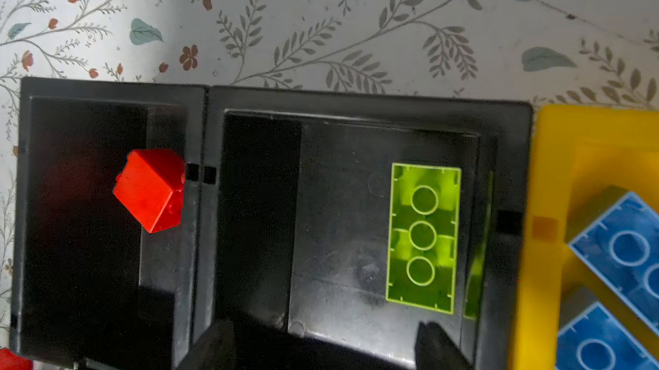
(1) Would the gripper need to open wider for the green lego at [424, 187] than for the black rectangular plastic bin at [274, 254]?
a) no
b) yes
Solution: a
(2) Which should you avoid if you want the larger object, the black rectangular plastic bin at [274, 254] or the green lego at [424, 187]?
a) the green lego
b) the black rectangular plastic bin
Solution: a
